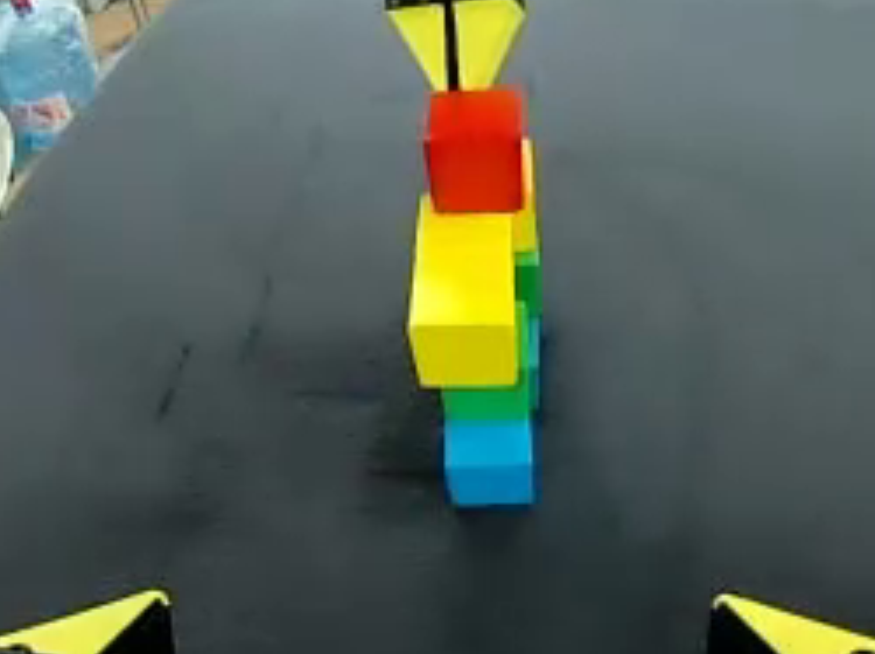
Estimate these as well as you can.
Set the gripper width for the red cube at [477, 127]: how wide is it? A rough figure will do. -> 3 cm
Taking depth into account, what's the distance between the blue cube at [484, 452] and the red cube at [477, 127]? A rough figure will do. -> I get 11 cm.
